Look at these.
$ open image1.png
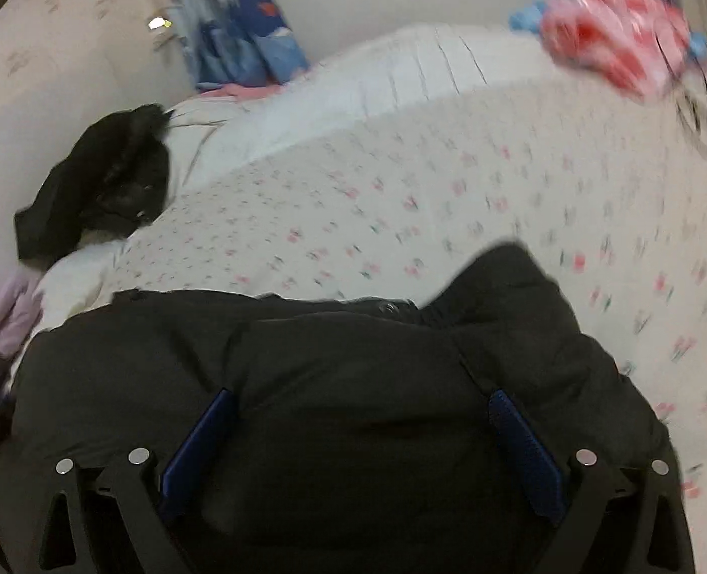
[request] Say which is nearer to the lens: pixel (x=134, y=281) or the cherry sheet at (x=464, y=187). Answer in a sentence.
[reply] Looking at pixel (x=134, y=281) and the cherry sheet at (x=464, y=187), the camera sits closer to the cherry sheet at (x=464, y=187).
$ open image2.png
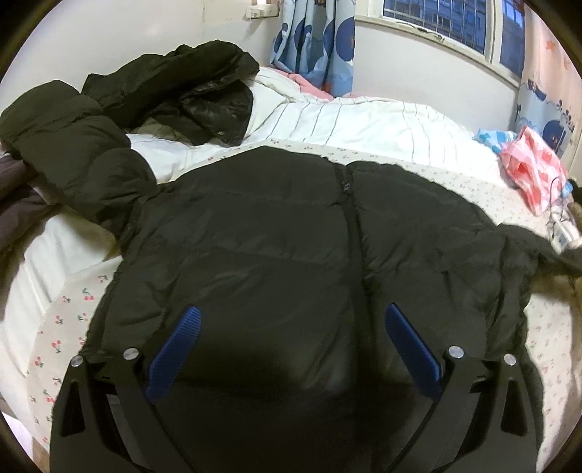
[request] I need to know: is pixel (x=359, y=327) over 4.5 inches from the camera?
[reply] yes
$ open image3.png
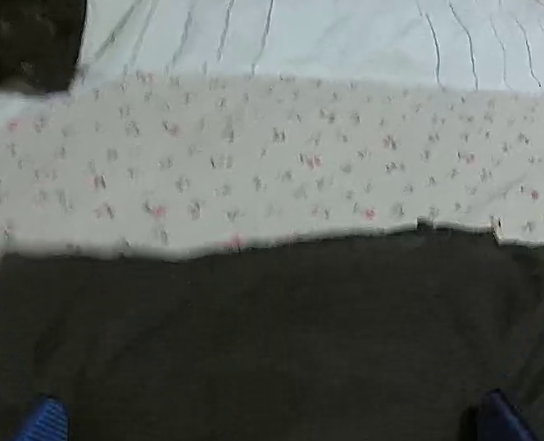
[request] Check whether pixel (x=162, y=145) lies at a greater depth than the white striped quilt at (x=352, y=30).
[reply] no
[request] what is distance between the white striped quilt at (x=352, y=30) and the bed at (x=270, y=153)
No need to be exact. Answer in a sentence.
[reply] distance from the white striped quilt at (x=352, y=30) to the bed at (x=270, y=153) is roughly 13 inches
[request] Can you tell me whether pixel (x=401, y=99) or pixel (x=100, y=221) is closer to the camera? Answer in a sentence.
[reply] Weighing pixel (x=401, y=99) against pixel (x=100, y=221) for camera distance, the nearer is pixel (x=100, y=221).
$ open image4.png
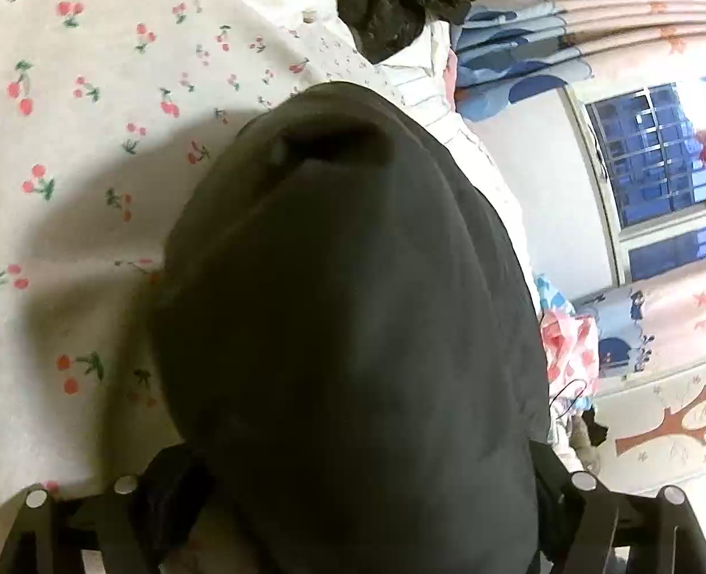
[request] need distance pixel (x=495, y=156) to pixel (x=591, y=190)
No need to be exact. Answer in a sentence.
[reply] Pixel (x=495, y=156) and pixel (x=591, y=190) sit about 16 inches from each other.
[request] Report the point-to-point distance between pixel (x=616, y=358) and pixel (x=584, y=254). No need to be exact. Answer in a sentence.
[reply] As the crow flies, pixel (x=616, y=358) to pixel (x=584, y=254) is 20 inches.
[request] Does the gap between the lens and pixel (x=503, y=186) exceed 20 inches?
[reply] yes
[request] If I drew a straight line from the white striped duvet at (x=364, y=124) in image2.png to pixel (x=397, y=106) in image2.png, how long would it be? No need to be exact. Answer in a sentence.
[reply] The white striped duvet at (x=364, y=124) in image2.png and pixel (x=397, y=106) in image2.png are 11 inches apart.
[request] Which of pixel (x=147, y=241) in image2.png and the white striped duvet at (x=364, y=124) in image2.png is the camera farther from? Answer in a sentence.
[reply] Of the two, pixel (x=147, y=241) in image2.png and the white striped duvet at (x=364, y=124) in image2.png, the farther is the white striped duvet at (x=364, y=124) in image2.png.
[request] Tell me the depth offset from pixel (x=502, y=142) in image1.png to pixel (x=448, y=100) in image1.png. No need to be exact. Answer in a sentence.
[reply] The additional distance from the camera to pixel (x=448, y=100) in image1.png, beyond pixel (x=502, y=142) in image1.png, is 4 inches.
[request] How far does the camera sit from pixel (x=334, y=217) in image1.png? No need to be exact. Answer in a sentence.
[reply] The depth of pixel (x=334, y=217) in image1.png is 12 inches.
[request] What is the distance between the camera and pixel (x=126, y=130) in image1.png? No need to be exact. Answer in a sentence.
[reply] Along the camera's viewing axis, pixel (x=126, y=130) in image1.png is 21 inches out.
